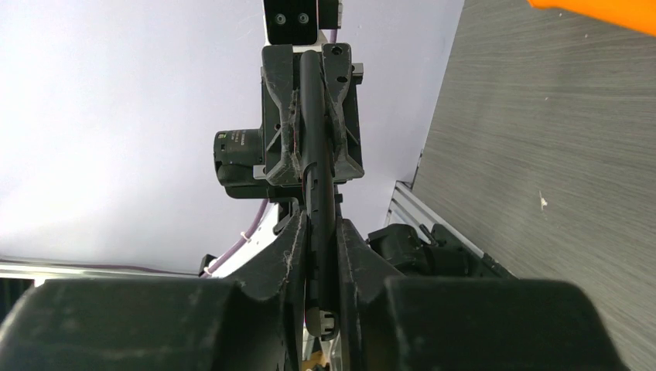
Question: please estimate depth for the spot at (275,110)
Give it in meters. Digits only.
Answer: 0.233

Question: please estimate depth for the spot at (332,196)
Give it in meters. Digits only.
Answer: 0.130

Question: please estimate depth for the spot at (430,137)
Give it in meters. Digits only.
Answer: 0.667

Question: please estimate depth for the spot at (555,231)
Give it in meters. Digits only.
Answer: 0.368

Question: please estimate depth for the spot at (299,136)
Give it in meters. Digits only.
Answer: 0.153

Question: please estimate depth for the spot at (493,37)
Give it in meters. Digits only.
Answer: 0.514

